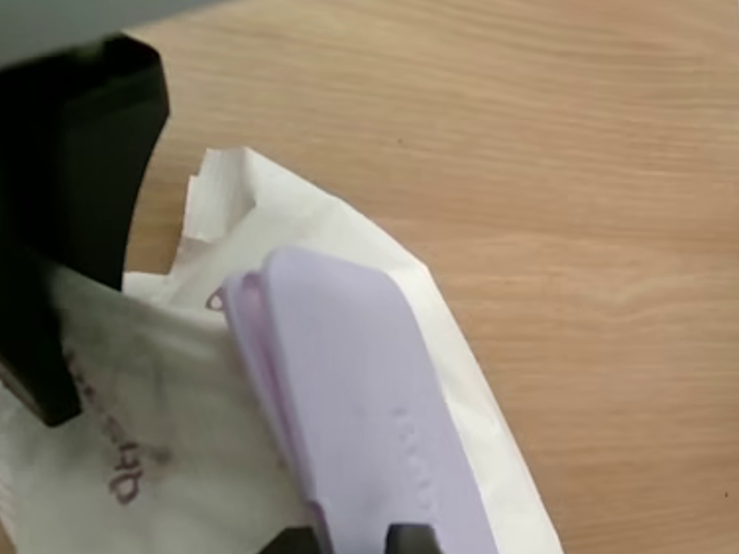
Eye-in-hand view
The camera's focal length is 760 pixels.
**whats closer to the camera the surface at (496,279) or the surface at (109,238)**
The surface at (109,238)

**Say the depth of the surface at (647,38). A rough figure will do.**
32 cm

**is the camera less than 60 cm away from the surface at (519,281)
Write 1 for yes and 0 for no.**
1

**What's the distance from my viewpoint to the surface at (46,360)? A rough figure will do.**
15 cm

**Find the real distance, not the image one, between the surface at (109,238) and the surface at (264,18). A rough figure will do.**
12 cm

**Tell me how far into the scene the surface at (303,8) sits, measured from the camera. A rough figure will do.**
25 cm

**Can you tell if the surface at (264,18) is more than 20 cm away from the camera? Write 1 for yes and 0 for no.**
1

